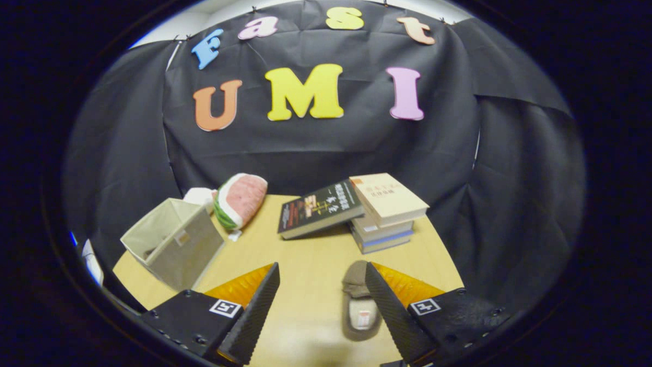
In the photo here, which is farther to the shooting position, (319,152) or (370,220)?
(319,152)

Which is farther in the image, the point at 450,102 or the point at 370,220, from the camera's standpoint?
the point at 450,102

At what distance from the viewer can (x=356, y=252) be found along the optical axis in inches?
17.42

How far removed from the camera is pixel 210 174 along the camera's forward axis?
890 millimetres

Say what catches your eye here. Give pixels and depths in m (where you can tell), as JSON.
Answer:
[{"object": "grey-brown shoe", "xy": [359, 305], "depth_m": 0.245}, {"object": "dark book", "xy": [318, 208], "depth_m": 0.523}, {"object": "beige fabric storage box", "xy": [172, 242]}, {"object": "wooden table", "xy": [312, 256], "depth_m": 0.434}, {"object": "watermelon-slice plush", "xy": [240, 198], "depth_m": 0.565}]

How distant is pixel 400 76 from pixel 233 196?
0.930m

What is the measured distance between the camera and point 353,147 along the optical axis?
798 mm

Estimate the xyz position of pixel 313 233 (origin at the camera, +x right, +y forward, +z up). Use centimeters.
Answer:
(-3.8, 53.2, -18.0)

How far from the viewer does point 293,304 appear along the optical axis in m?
0.279

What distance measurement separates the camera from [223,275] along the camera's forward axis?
337 millimetres

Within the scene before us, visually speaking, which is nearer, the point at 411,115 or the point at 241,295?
the point at 241,295

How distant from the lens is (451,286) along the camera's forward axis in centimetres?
26.3

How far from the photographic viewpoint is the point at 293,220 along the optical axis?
0.520 metres

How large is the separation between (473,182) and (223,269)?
3.773ft

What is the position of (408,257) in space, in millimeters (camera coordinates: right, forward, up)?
(224, 399, -230)

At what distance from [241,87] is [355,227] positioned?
3.014 ft

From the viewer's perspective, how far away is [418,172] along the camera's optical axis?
81.2 centimetres

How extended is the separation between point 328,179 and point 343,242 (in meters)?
0.441
